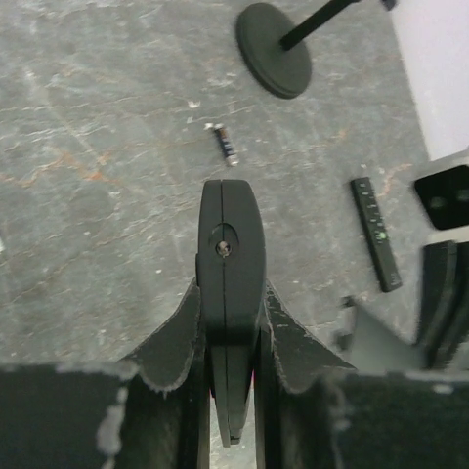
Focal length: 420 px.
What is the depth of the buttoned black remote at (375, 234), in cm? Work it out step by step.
True size ≈ 15.1 cm
Opposite edges: (359, 178), (392, 290)
Size in pixels = √((392 − 359)² + (290 − 178)²) = 117 px
Distance from the camera = focal length × true size ÷ size in pixels = 420 × 15.1 ÷ 117 = 54.2 cm
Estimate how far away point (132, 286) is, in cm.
31.6
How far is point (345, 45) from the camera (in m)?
0.631
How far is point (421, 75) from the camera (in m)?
0.782
